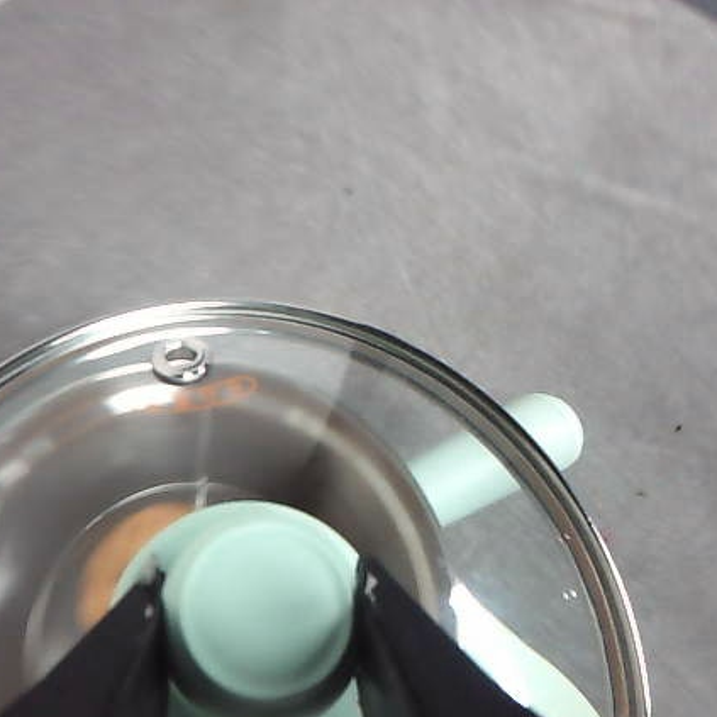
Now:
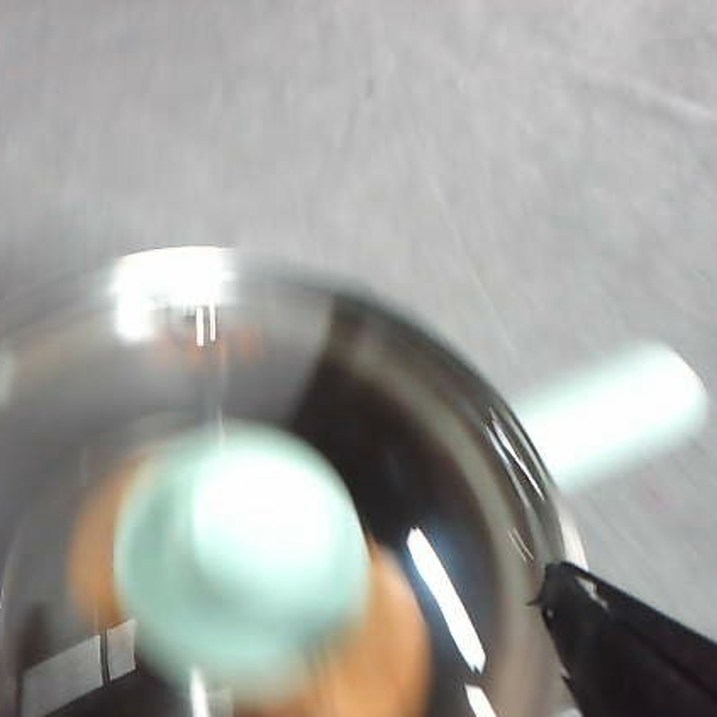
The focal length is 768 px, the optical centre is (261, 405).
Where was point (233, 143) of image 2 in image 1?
[230, 241]
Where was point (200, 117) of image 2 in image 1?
[203, 221]
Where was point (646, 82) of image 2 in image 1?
[592, 175]
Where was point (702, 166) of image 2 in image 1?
[643, 247]
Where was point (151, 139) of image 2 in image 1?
[161, 241]
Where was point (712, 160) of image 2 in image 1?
[653, 240]
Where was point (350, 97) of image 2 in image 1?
[330, 199]
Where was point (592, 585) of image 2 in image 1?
on the gripper
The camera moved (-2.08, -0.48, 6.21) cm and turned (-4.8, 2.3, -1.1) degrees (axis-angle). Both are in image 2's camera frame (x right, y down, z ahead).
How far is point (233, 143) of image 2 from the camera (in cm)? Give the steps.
Match in image 1: (230, 241)
Lens distortion: small
Corrected for the turn = (230, 241) rotated by (4.8, -2.3, 1.1) degrees = (202, 171)
Disparity in x = 202 - 233 = -31 px
Pixels from centre = 202 - 261 = -59 px
Depth = (focal length × move right - pixels from centre × move ahead) / disparity = (768 × (-2.08) - (-59) × 6.21) / (-31) = (-1597.44 - (-366.39)) / (-31) = -1231.05 / (-31) = 39.7 cm
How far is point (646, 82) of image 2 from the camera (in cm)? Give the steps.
Match in image 1: (592, 175)
Lens distortion: small
Corrected for the turn = (592, 175) rotated by (4.8, -2.3, 1.1) degrees = (570, 114)
Disparity in x = 570 - 646 = -76 px
Pixels from centre = 570 - 261 = 309 px
Depth = (focal length × move right - pixels from centre × move ahead) / disparity = (768 × (-2.08) - 309 × 6.21) / (-76) = (-1597.44 - 1918.89) / (-76) = -3516.33 / (-76) = 46.3 cm
